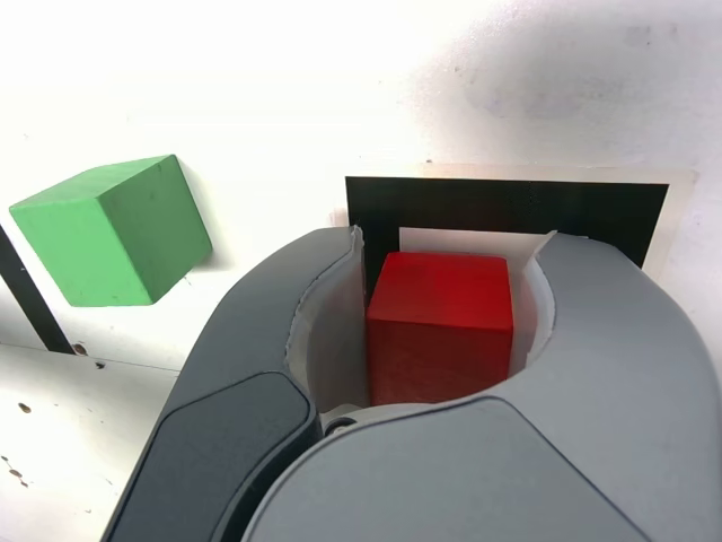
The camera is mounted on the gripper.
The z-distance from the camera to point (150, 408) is 259mm.
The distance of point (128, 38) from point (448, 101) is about 105mm.
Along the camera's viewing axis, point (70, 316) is 229mm out.
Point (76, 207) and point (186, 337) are 97mm apart.
